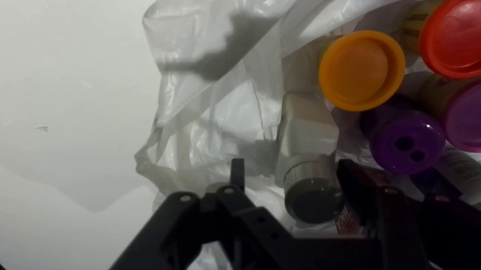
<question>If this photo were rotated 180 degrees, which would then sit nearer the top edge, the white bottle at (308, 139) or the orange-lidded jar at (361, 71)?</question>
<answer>the white bottle</answer>
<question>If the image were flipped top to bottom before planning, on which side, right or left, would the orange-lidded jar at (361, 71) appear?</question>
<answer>right</answer>
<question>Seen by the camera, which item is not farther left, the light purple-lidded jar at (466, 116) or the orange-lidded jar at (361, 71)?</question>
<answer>the light purple-lidded jar</answer>
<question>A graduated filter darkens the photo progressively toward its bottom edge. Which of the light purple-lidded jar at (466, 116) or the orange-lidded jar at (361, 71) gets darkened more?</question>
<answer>the light purple-lidded jar</answer>
